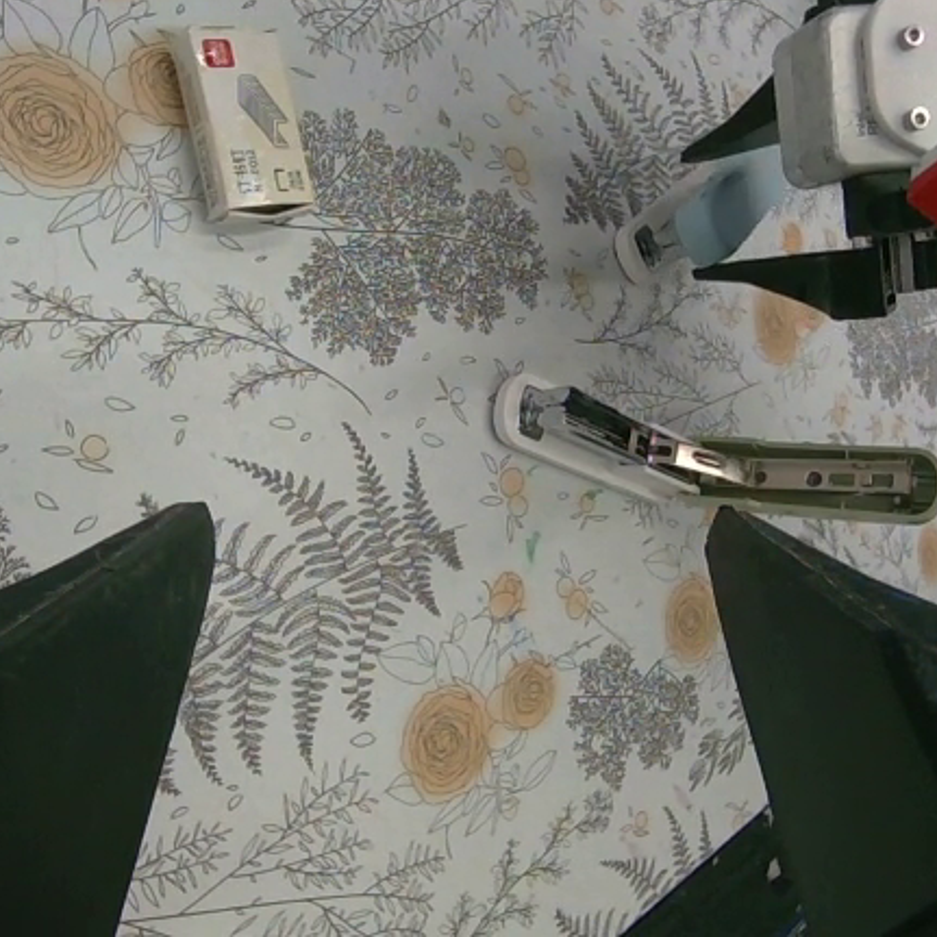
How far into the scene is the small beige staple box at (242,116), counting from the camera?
It's 255 millimeters away.
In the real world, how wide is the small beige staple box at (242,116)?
Around 33 millimeters, I'd say.
